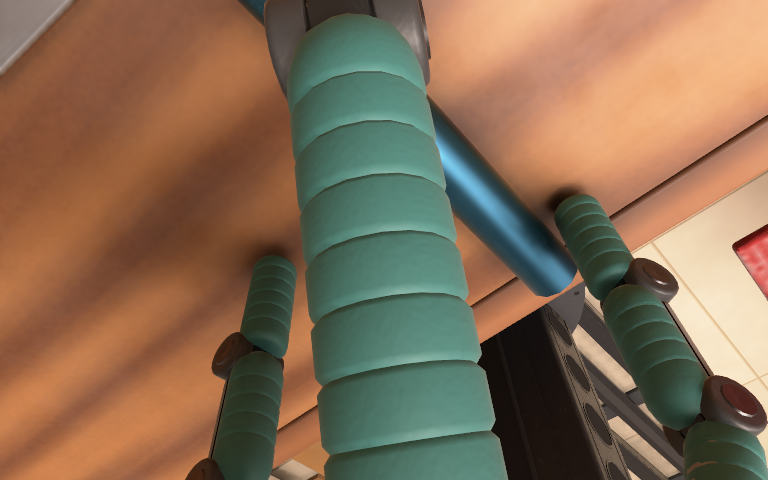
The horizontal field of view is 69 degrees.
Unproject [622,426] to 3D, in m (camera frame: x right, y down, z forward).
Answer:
(0.654, 0.512, 1.528)

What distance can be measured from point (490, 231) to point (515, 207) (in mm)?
11

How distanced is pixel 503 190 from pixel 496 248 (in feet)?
0.070

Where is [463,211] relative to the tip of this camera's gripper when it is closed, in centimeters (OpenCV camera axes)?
(1.8, 1.1, 0.2)

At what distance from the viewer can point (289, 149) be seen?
0.183 metres

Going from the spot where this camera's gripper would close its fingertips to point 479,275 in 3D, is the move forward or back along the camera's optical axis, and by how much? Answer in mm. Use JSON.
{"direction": "forward", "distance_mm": 42}

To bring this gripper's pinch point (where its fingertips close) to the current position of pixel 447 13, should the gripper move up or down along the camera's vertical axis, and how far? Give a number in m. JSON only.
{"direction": "up", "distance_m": 0.045}

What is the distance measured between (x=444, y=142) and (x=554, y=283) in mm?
68

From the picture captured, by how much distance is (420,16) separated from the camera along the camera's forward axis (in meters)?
0.063

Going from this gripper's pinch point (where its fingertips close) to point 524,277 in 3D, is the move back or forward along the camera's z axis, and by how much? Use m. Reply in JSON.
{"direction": "forward", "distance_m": 0.021}

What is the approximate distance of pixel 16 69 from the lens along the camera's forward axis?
16.4 centimetres

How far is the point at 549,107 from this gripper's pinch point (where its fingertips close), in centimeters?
5.1

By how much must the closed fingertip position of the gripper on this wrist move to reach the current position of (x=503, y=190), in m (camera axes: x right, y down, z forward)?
(0.031, 0.004, 0.002)

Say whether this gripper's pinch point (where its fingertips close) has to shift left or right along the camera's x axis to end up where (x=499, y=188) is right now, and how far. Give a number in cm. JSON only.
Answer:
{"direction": "right", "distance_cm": 2.9}

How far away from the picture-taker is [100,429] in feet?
0.877

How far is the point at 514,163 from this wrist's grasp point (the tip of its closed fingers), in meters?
0.040

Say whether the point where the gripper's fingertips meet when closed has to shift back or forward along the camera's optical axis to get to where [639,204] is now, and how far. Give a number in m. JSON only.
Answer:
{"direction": "forward", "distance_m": 0.023}

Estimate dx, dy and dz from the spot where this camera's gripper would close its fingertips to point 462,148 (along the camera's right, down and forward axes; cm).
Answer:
(1.6, -0.8, -0.8)

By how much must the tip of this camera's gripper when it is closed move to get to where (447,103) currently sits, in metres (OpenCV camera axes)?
(0.013, -0.023, 0.000)

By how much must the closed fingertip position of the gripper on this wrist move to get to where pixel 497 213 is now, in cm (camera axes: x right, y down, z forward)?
(2.9, 1.1, 0.2)
